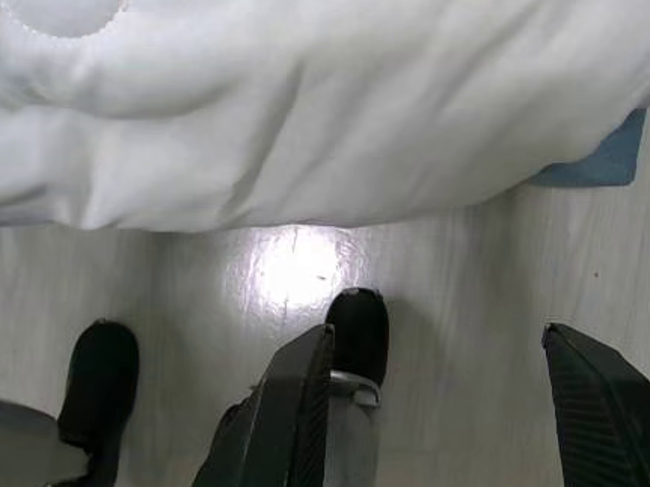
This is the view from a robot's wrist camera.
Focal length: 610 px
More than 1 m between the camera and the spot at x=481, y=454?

no

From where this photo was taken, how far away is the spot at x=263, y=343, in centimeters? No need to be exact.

59 cm

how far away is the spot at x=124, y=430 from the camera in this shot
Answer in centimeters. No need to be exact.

61 cm

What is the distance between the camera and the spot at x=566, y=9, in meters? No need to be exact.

0.18 m

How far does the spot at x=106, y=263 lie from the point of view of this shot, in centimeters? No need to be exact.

60 cm

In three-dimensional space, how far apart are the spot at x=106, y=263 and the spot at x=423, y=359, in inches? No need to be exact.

13 in

